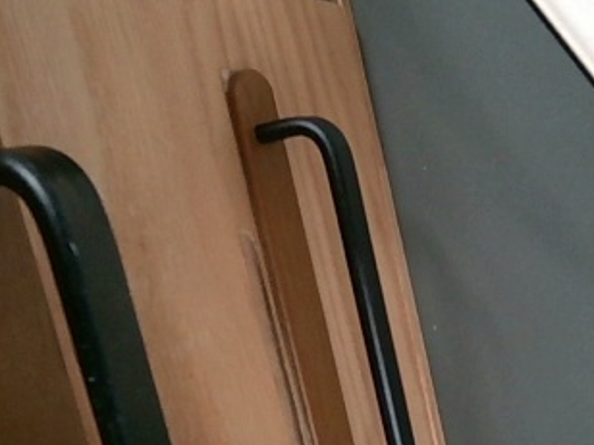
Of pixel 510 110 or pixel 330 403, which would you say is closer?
pixel 330 403

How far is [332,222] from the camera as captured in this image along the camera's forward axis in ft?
1.08

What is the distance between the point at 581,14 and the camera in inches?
13.80

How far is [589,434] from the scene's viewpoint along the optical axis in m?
0.38

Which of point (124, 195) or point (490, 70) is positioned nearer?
point (124, 195)

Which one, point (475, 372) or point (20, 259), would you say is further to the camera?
point (475, 372)

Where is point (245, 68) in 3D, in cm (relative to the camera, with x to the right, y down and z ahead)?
(-1.9, -5.9, 29.5)

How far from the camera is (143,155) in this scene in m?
0.22

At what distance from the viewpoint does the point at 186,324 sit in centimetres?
22.4

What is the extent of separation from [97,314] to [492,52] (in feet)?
0.95

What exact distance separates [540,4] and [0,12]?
260 millimetres

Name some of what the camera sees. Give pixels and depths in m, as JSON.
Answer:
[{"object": "black handle", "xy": [108, 409], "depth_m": 0.140}]

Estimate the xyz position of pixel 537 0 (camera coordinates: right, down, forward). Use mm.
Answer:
(114, -105, 358)

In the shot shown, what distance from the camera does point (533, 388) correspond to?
1.278 ft

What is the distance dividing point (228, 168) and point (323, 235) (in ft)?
0.21

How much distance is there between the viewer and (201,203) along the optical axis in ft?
0.81

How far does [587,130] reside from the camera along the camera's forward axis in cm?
35.9

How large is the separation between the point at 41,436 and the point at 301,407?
0.452ft
